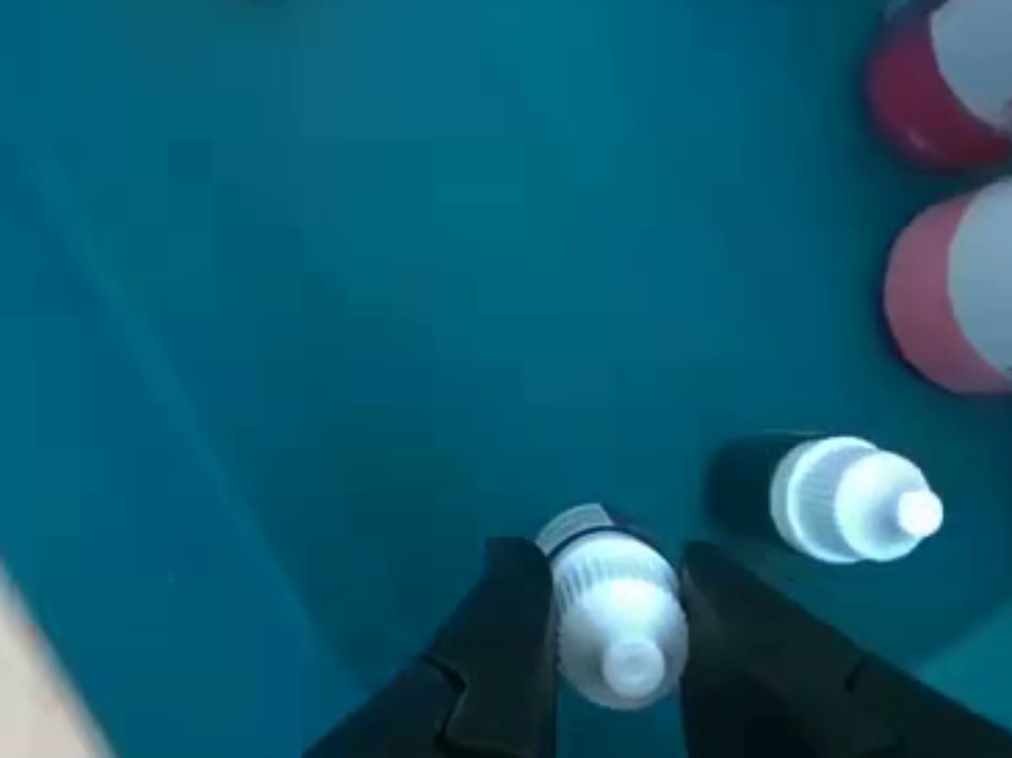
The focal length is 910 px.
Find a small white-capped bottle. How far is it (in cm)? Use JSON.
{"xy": [828, 496], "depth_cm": 13.6}
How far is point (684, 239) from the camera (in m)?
0.171
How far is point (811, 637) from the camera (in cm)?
7.9
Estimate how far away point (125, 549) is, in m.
0.153
